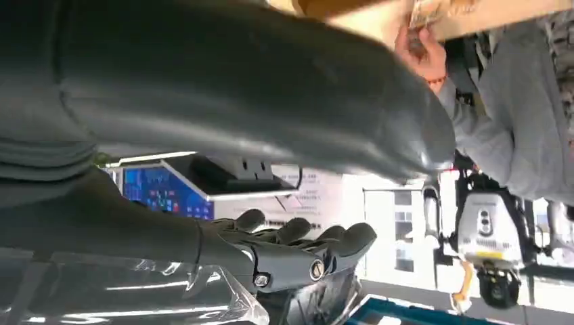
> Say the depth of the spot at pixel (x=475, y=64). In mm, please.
859 mm, roughly.
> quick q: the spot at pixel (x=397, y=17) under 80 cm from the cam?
yes
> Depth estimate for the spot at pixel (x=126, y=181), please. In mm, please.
Somewhere near 8147 mm.
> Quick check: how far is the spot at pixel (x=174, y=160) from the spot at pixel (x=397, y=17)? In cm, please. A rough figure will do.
Somewhere around 93 cm.
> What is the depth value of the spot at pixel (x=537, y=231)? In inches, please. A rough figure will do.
About 59 in.
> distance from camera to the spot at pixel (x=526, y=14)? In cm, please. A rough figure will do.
It's 45 cm away.
